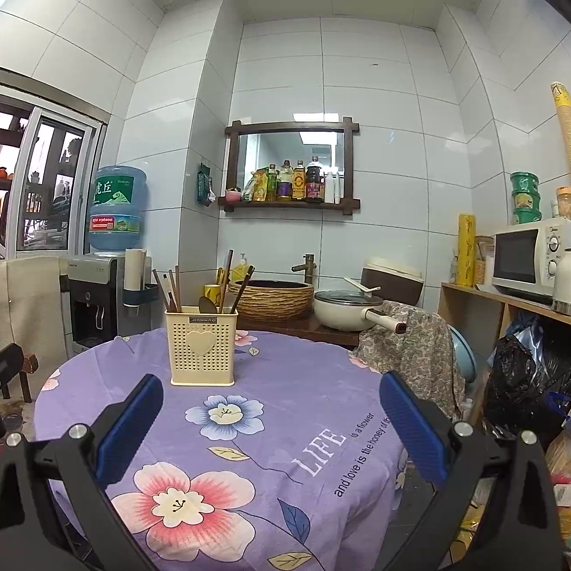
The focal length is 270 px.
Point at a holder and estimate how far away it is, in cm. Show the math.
Position in the image: (202, 346)
Edge pixels: (168, 345), (234, 346)
Span in the image = sqrt((234 - 168)**2 + (346 - 345)**2) = 66 px
Real span ~ 13.0 cm
Distance from the camera = focal length * real span / span in the image = 270 * 13.0 / 66 = 53.2 cm
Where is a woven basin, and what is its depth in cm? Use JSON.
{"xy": [273, 298], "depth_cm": 104.7}
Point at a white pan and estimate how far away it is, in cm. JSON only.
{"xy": [349, 309], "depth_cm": 93.2}
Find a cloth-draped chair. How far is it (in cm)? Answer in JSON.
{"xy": [413, 346], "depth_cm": 89.8}
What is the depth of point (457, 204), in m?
1.173
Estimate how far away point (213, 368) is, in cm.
51.8
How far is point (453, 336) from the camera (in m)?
0.996
